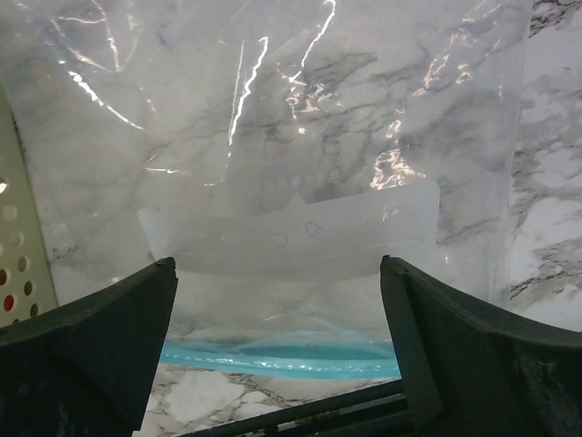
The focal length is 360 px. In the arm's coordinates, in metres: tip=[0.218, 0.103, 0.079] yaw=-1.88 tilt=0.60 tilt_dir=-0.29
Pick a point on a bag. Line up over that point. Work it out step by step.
Bag: pixel (275, 145)
Where the gripper would land: (286, 224)
Error right in the picture ≈ -0.005 m
Error up in the picture ≈ 0.047 m
Picture right, in the arm's axes = (cos(yaw), sin(yaw)) = (cos(-1.88), sin(-1.88)) = (-0.304, -0.953)
Picture up, in the arm's axes = (-sin(yaw), cos(yaw)) = (0.953, -0.304)
Move = error right * picture right + error up * picture up = -0.005 * (-0.304, -0.953) + 0.047 * (0.953, -0.304) = (0.046, -0.010) m
New position = tip + move = (0.218, 0.103) + (0.046, -0.010) = (0.264, 0.093) m
Length of the move = sqrt(0.046^2 + (-0.010)^2) = 0.047 m
Already lined up (within 0.02 m)? 0.047 >= 0.02, so no
